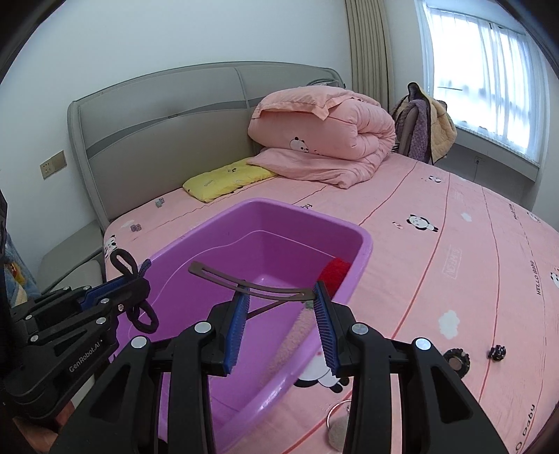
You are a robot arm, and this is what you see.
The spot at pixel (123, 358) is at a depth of 5.0 centimeters.
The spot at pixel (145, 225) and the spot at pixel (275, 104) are 75.0 centimeters apart.
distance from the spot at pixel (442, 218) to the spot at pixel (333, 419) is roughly 76.4 centimeters
